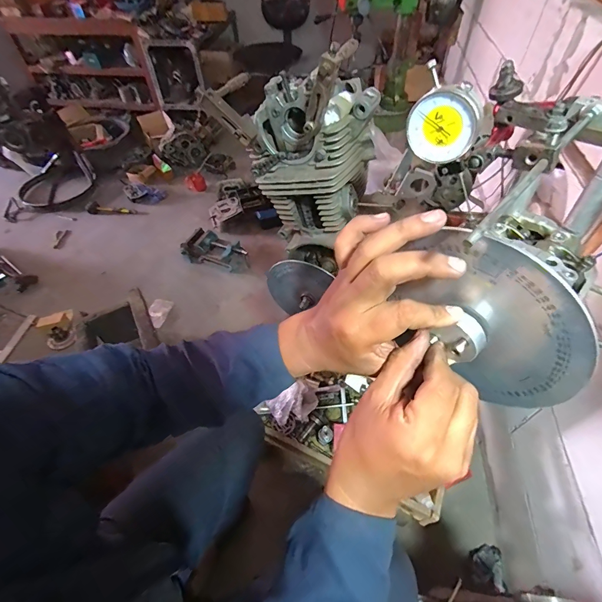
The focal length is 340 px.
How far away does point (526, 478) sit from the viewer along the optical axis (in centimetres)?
84.7

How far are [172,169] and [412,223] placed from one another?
2.522 meters

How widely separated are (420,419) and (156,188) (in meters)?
2.435

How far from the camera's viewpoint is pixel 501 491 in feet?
3.150

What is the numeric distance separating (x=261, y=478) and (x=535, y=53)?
1495mm

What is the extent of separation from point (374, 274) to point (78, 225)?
2346mm

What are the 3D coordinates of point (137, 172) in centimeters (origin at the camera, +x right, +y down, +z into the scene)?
(-112.0, -88.2, 232.8)

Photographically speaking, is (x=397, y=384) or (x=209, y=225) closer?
(x=397, y=384)

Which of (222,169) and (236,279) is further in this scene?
(222,169)

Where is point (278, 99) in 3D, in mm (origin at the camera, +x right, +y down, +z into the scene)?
(-30, -270, 456)

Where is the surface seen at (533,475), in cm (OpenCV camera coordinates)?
(56.3, 42.1, 82.1)

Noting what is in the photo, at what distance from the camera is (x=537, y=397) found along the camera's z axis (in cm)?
25.3

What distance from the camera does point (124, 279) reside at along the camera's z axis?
1.738m

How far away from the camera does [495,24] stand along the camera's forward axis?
55.45 inches

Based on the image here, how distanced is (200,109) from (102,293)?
1564 mm

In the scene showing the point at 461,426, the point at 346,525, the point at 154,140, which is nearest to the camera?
the point at 461,426

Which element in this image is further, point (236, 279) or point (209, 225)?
point (209, 225)

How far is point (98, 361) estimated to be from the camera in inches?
13.60

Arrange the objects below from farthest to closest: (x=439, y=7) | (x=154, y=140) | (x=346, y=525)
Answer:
(x=154, y=140) → (x=439, y=7) → (x=346, y=525)

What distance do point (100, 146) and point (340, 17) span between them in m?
1.773

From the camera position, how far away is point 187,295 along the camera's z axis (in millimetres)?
1711

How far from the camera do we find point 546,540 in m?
0.737

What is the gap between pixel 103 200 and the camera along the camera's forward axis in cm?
211.9
